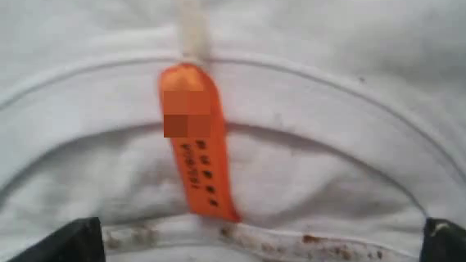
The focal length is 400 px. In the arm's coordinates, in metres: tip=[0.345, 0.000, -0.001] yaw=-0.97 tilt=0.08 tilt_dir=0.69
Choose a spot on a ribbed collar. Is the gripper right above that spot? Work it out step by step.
Ribbed collar: at (269, 248)
Where the gripper would land: (265, 229)
Error right in the image ≈ 0.001 m
Error up in the image ≈ -0.008 m
Image right, in the arm's axes = (cos(yaw), sin(yaw)) = (cos(-0.97), sin(-0.97)) = (0.565, -0.825)
Image up, in the arm's axes = (-sin(yaw), cos(yaw)) = (0.825, 0.565)
Move = error right × image right + error up × image up = 0.001 × (0.565, -0.825) + (-0.008) × (0.825, 0.565) = (-0.006, -0.005) m
Target = tip + move = (0.345, 0.000) + (-0.006, -0.005) = (0.339, -0.005) m
Distance to move = √((-0.006)² + (-0.005)²) = 0.008 m
Lined up (within 0.02 m)? 0.008 < 0.02, so yes
